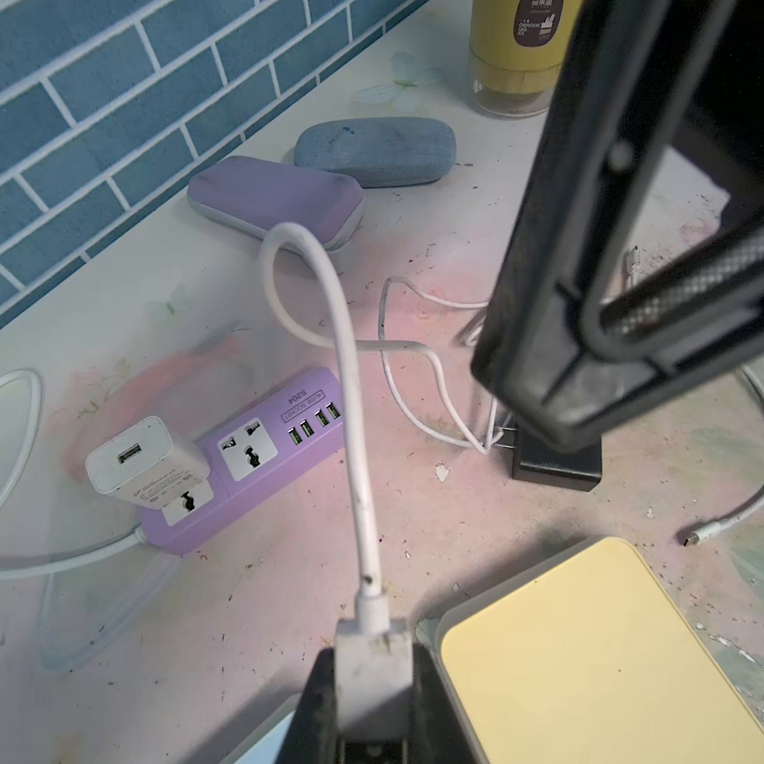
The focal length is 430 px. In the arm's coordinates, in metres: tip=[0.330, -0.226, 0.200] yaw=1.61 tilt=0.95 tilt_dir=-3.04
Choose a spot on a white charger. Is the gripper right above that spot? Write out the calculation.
White charger: pixel (146, 465)
Where the gripper would land: (372, 651)
Gap right in the image ≈ -0.132 m
Gap up in the image ≈ 0.083 m
Image right, in the arm's axes = (cos(yaw), sin(yaw)) = (cos(1.61), sin(1.61)) = (-0.039, 0.999)
Image up, in the arm's axes = (-sin(yaw), cos(yaw)) = (-0.999, -0.039)
Move = gap right × image right + gap up × image up = -0.132 × (-0.039, 0.999) + 0.083 × (-0.999, -0.039) = (-0.078, -0.135) m
Goal = tip + move = (0.330, -0.226) + (-0.078, -0.135) = (0.252, -0.361) m
Distance to move = √((-0.078)² + (-0.135)²) = 0.156 m
Lined up (within 0.02 m)? 0.156 ≥ 0.02, so no
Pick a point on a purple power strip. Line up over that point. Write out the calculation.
Purple power strip: pixel (307, 402)
Where the gripper would land: (372, 651)
Gap right in the image ≈ -0.059 m
Gap up in the image ≈ 0.144 m
Image right, in the arm's axes = (cos(yaw), sin(yaw)) = (cos(1.61), sin(1.61)) = (-0.039, 0.999)
Image up, in the arm's axes = (-sin(yaw), cos(yaw)) = (-0.999, -0.039)
Move = gap right × image right + gap up × image up = -0.059 × (-0.039, 0.999) + 0.144 × (-0.999, -0.039) = (-0.142, -0.065) m
Goal = tip + move = (0.330, -0.226) + (-0.142, -0.065) = (0.188, -0.291) m
Distance to move = √((-0.142)² + (-0.065)²) = 0.156 m
Already lined up (within 0.02 m)? 0.156 ≥ 0.02, so no
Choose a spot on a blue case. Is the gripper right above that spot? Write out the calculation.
Blue case: pixel (383, 149)
Where the gripper would land: (372, 651)
Gap right in the image ≈ -0.001 m
Gap up in the image ≈ 0.389 m
Image right, in the arm's axes = (cos(yaw), sin(yaw)) = (cos(1.61), sin(1.61)) = (-0.039, 0.999)
Image up, in the arm's axes = (-sin(yaw), cos(yaw)) = (-0.999, -0.039)
Move = gap right × image right + gap up × image up = -0.001 × (-0.039, 0.999) + 0.389 × (-0.999, -0.039) = (-0.389, -0.016) m
Goal = tip + move = (0.330, -0.226) + (-0.389, -0.016) = (-0.059, -0.242) m
Distance to move = √((-0.389)² + (-0.016)²) = 0.389 m
Lined up (within 0.02 m)? 0.389 ≥ 0.02, so no
